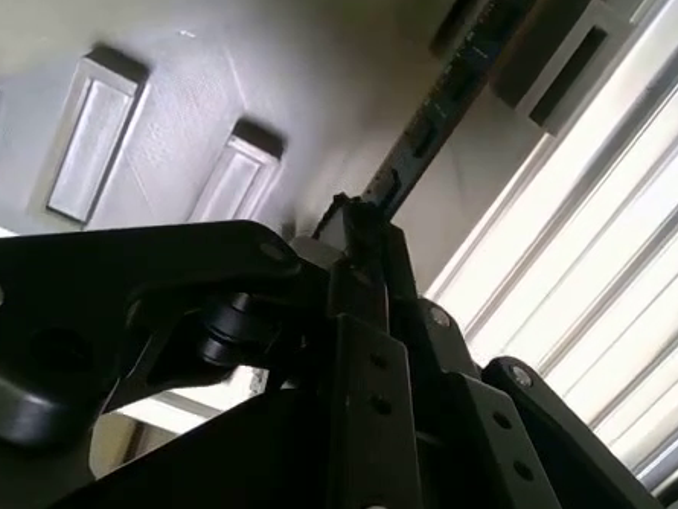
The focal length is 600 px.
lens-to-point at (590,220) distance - 22.2 centimeters
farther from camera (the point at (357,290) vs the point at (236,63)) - the point at (236,63)
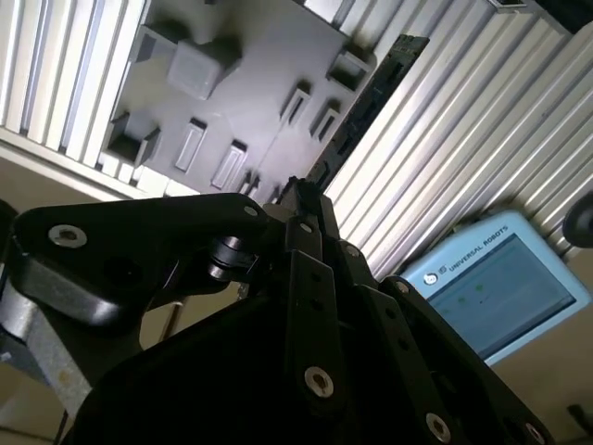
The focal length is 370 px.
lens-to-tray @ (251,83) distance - 36.0 centimeters
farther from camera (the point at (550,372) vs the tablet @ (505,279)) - the point at (550,372)
